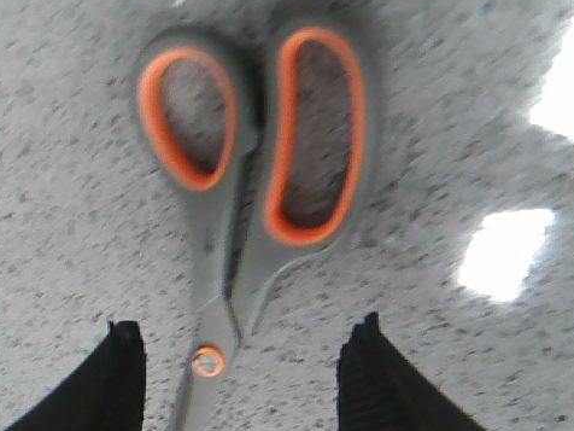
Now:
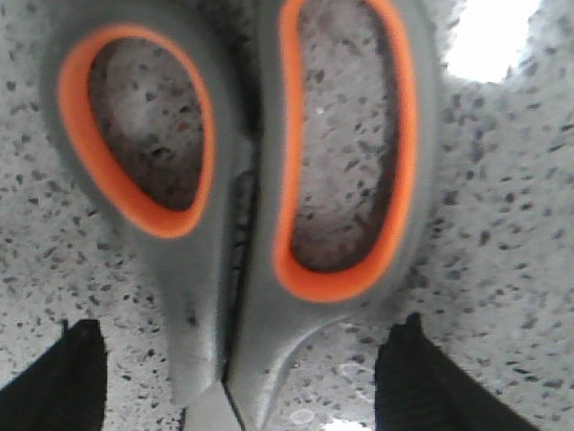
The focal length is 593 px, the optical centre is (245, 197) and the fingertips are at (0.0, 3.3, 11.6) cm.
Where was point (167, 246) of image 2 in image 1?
[196, 196]
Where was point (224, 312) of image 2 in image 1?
[232, 247]
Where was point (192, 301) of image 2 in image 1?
[210, 234]
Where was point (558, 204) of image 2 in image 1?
[465, 197]
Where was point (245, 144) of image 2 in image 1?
[254, 131]
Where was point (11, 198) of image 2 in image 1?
[101, 156]
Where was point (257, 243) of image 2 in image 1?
[257, 199]
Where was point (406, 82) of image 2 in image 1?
[358, 102]
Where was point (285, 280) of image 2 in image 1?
[272, 227]
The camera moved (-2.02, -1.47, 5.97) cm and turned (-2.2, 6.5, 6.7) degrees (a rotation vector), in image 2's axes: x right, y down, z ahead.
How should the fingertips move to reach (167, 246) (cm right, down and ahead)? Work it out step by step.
Match in image 1: (196, 196)
Lens distortion: small
With the camera's turn undone = (196, 196) rotated by (2.2, -6.5, -6.7) degrees = (126, 183)
Disparity in y = 183 - 246 = -63 px
Pixels from centre = 183 - 197 = -14 px
Depth = (focal length * move down - pixels from centre * move ahead) / disparity = (593 * (-1.47) - (-14) * 5.97) / (-63) = (-871.71 - (-83.58)) / (-63) = -788.13 / (-63) = 12.5 cm
Right of the camera = (x - centre x) * depth / focal length = (167 - 245) * 12.5 / 593 = -1.6 cm
Down from the camera = (y - centre y) * depth / focal length = (246 - 197) * 12.5 / 593 = 1.0 cm
Offset = (right, down, depth) - fingertips = (-1.6, 1.0, 12.5) - (0.0, 3.3, 11.6) = (-1.6, -2.3, 0.9) cm
Between the fingers? no
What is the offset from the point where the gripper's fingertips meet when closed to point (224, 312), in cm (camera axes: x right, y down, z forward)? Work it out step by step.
Match in image 1: (232, 247)
Lens distortion: small
With the camera's turn undone = (232, 247) rotated by (2.2, -6.5, -6.7) degrees = (169, 230)
Disparity in y = 230 - 312 = -82 px
Pixels from centre = 230 - 197 = 33 px
Depth = (focal length * move down - pixels from centre * move ahead) / disparity = (593 * (-1.47) - 33 * 5.97) / (-82) = (-871.71 - 197.01) / (-82) = -1068.72 / (-82) = 13.0 cm
Right of the camera = (x - centre x) * depth / focal length = (224 - 245) * 13.0 / 593 = -0.5 cm
Down from the camera = (y - centre y) * depth / focal length = (312 - 197) * 13.0 / 593 = 2.5 cm
Offset = (right, down, depth) - fingertips = (-0.5, 2.5, 13.0) - (0.0, 3.3, 11.6) = (-0.5, -0.8, 1.4) cm
Between the fingers? no
